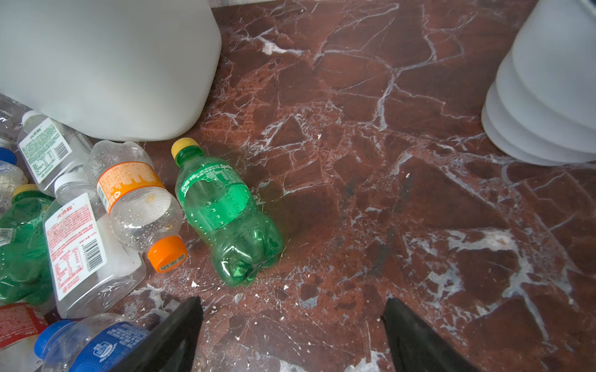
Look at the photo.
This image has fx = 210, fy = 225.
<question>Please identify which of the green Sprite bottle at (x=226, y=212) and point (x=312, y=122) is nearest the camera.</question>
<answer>the green Sprite bottle at (x=226, y=212)</answer>
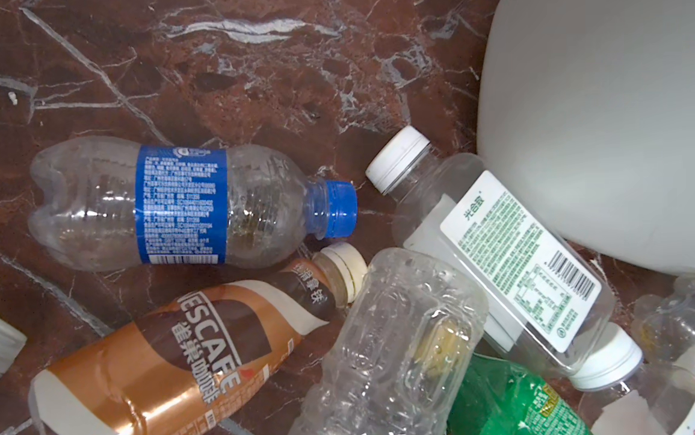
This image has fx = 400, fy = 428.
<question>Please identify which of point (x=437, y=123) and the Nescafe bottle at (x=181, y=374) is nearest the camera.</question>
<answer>the Nescafe bottle at (x=181, y=374)</answer>
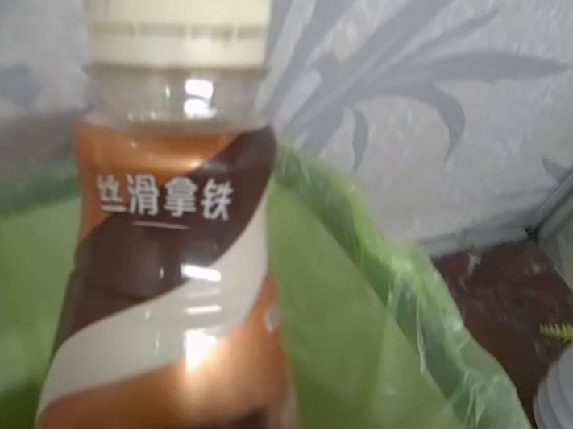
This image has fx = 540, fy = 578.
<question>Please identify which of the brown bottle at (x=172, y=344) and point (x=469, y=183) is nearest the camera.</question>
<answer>the brown bottle at (x=172, y=344)</answer>
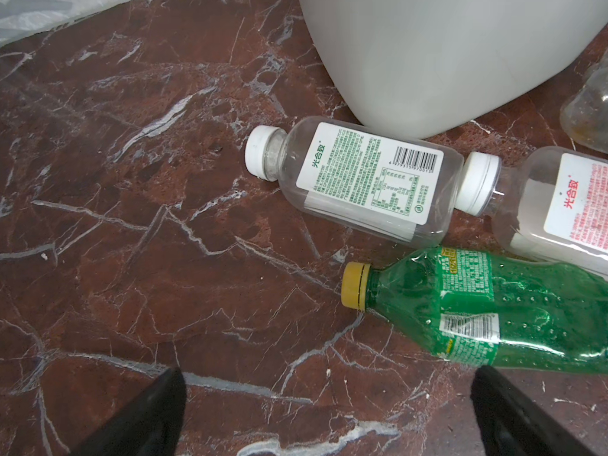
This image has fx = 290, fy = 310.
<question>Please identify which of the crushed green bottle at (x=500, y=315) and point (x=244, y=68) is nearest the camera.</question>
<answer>the crushed green bottle at (x=500, y=315)</answer>
